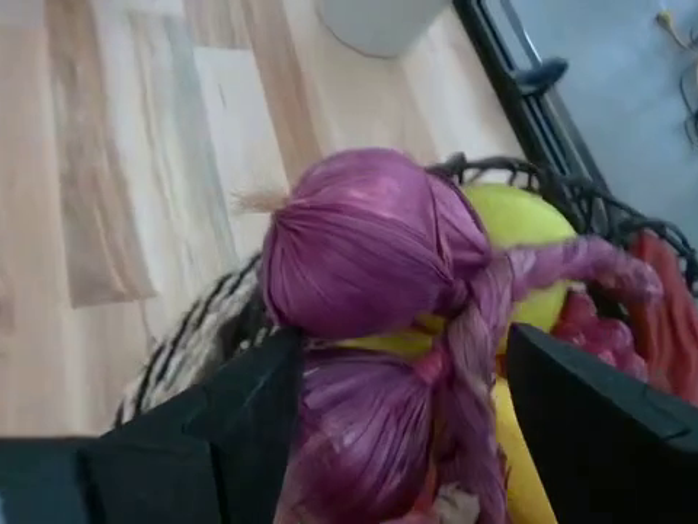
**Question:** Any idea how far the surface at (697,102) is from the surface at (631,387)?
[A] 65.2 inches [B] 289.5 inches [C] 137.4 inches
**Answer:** C

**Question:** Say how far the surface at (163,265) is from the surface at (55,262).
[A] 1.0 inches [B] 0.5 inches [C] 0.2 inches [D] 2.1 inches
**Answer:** D

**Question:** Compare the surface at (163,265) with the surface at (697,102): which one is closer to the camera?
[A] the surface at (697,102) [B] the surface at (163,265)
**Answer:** B

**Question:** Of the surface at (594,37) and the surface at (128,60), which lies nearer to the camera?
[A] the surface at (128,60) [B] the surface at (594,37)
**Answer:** A

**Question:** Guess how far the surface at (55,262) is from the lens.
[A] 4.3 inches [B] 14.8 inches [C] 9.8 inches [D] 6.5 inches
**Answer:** C

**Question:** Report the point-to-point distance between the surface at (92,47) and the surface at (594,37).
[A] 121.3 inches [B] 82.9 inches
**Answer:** A

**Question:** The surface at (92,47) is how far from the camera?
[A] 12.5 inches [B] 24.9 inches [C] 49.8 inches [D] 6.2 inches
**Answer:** A

